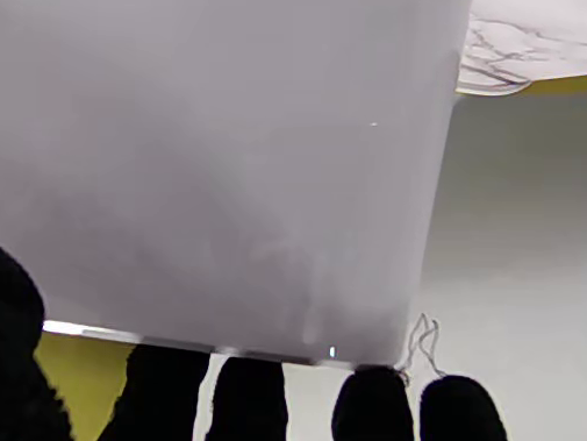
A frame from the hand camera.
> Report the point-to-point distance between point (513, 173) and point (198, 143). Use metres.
About 0.579 m.
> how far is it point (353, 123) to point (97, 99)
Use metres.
About 0.058 m.
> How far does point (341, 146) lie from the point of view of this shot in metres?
About 0.148 m.
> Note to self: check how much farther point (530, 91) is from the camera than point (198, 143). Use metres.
About 0.541 m.
